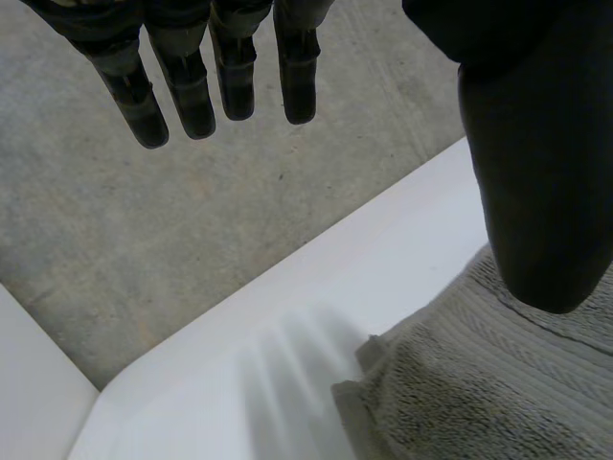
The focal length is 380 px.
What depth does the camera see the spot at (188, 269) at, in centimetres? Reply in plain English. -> The spot at (188, 269) appears at a camera distance of 51.0 centimetres.
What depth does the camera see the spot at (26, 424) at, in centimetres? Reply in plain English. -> The spot at (26, 424) appears at a camera distance of 35.3 centimetres.
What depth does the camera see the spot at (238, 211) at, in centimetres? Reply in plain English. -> The spot at (238, 211) appears at a camera distance of 51.7 centimetres.
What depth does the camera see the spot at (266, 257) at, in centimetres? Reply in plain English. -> The spot at (266, 257) appears at a camera distance of 53.5 centimetres.
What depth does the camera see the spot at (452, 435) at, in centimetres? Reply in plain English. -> The spot at (452, 435) appears at a camera distance of 15.7 centimetres.
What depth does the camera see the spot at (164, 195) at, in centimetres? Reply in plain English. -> The spot at (164, 195) appears at a camera distance of 49.0 centimetres.
